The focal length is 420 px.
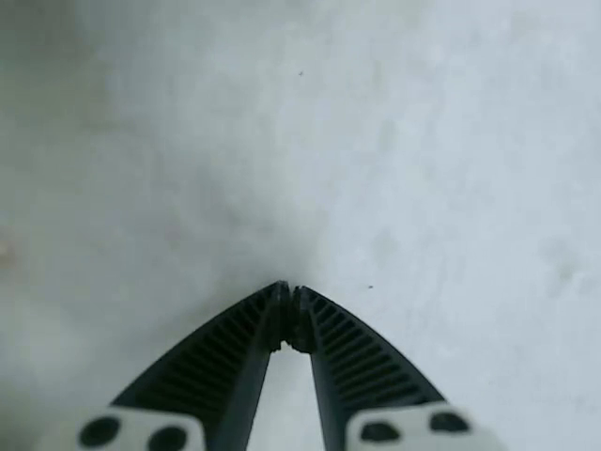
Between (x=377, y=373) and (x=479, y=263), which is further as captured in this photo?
(x=479, y=263)

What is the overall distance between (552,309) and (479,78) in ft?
0.281

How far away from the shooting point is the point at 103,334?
0.126m

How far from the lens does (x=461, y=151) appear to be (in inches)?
5.32

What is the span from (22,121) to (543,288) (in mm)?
169

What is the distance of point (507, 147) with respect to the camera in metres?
0.137

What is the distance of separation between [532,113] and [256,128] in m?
0.088

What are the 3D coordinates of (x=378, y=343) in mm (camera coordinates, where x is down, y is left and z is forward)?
(27, -16, 99)

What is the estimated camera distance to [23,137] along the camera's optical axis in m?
0.112

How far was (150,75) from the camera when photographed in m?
0.115

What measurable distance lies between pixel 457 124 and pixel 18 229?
0.131 m

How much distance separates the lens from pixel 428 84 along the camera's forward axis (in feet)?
0.422

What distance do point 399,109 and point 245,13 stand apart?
0.170 feet

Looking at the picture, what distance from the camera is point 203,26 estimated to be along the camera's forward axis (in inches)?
4.51

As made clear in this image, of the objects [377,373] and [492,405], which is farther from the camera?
[492,405]

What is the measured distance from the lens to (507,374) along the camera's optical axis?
6.09 inches

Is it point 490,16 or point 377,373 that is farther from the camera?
point 490,16

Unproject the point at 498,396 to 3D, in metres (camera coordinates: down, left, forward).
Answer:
(0.063, -0.070, 0.157)

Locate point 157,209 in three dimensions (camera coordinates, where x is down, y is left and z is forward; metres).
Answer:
(-0.005, 0.044, 0.122)

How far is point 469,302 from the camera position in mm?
146

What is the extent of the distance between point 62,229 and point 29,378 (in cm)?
4.5
